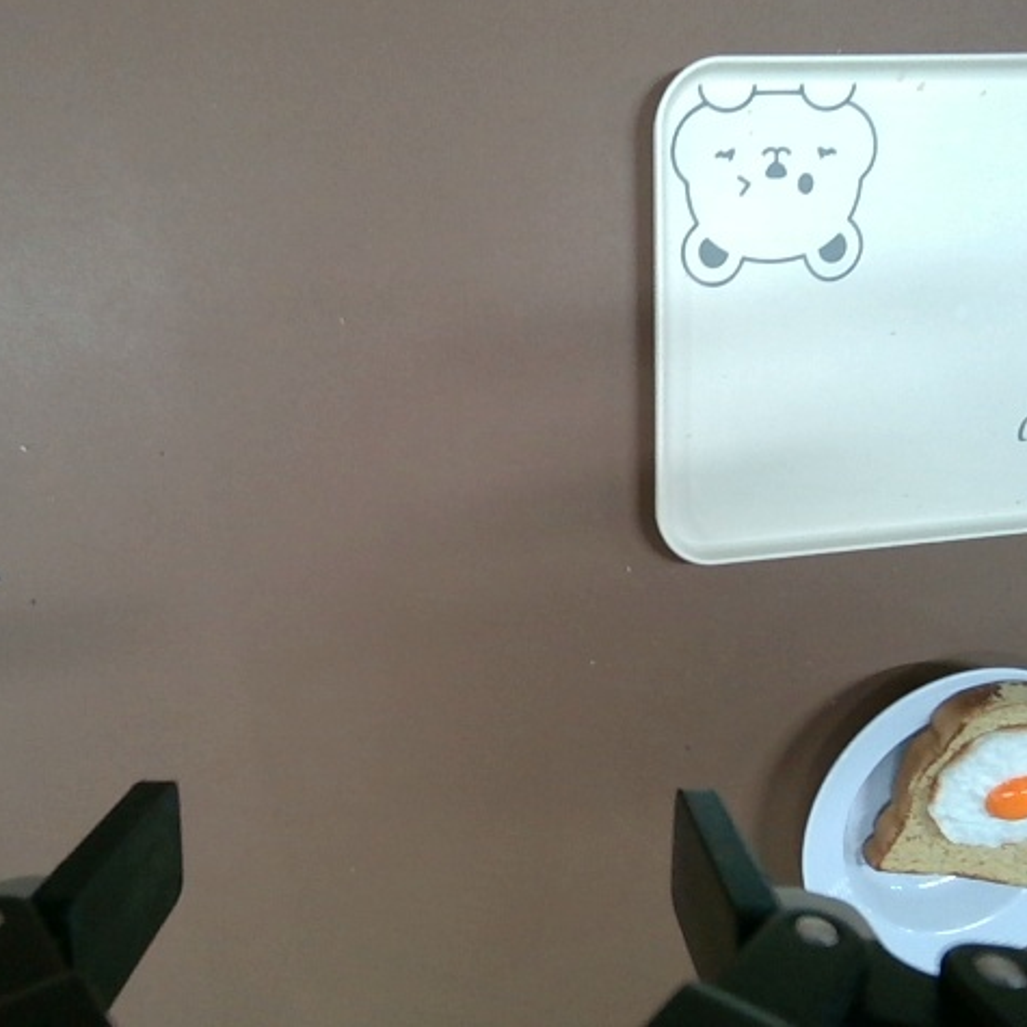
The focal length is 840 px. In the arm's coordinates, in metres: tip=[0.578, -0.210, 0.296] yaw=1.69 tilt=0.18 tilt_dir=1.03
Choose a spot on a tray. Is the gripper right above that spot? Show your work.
Tray: at (911, 303)
Spot straight below the gripper: (381, 523)
Offset right in the picture ≈ 0.303 m
Offset up in the picture ≈ 0.114 m
Picture right, in the arm's axes = (cos(yaw), sin(yaw)) = (cos(1.69), sin(1.69)) = (-0.119, 0.993)
Picture up, in the arm's axes = (-sin(yaw), cos(yaw)) = (-0.993, -0.119)
Move = offset right * picture right + offset up * picture up = 0.303 * (-0.119, 0.993) + 0.114 * (-0.993, -0.119) = (-0.149, 0.287) m
Target = tip + move = (0.578, -0.210) + (-0.149, 0.287) = (0.429, 0.077) m
Distance to move = sqrt((-0.149)^2 + 0.287^2) = 0.323 m
Lined up (within 0.02 m)? 0.323 >= 0.02, so no
